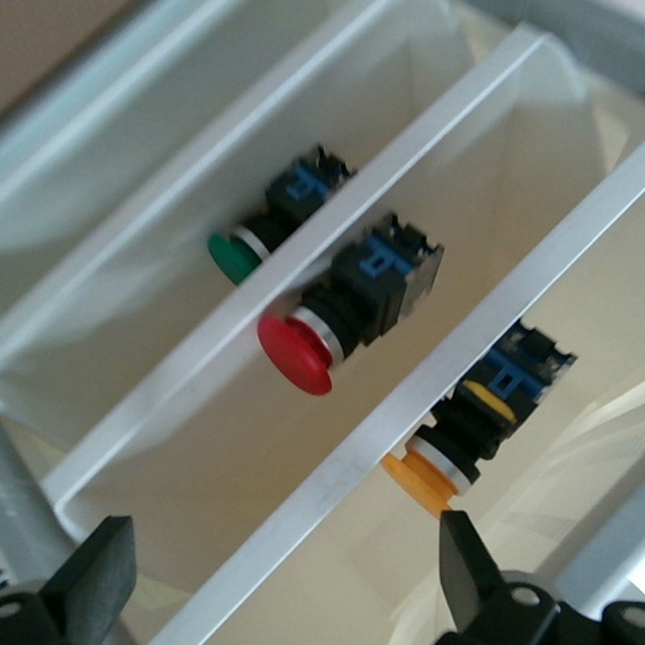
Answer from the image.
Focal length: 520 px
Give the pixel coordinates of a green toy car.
There isn't a green toy car in this view.
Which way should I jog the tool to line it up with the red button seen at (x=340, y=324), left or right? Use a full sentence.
The lateral correction needed for the red button seen at (x=340, y=324) is to the right.
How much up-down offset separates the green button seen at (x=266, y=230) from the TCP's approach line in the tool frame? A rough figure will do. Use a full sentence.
To line the gripper up with the green button seen at (x=266, y=230) in its own frame, it must move 0.10m up.
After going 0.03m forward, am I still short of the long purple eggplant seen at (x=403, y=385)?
I don't see a long purple eggplant.
